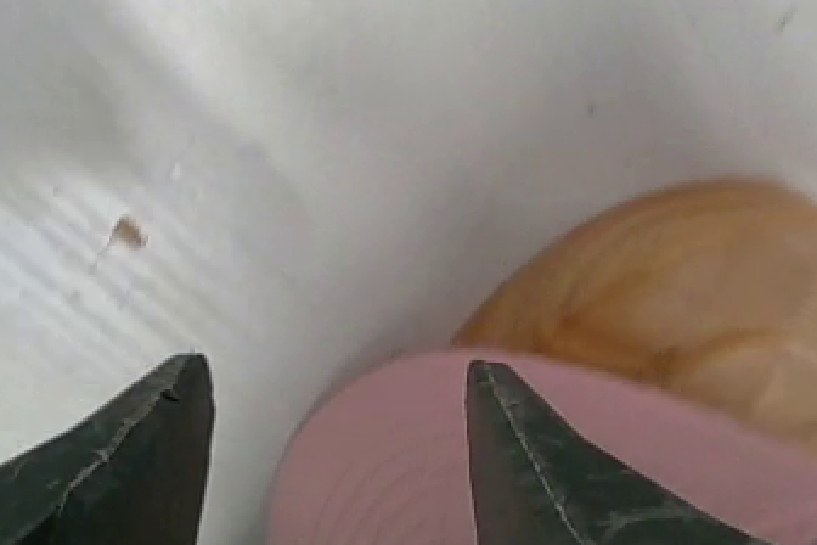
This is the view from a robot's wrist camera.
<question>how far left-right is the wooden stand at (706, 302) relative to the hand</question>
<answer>Right by 8.3 cm.</answer>
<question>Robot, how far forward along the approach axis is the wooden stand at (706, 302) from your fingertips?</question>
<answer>5.5 cm.</answer>
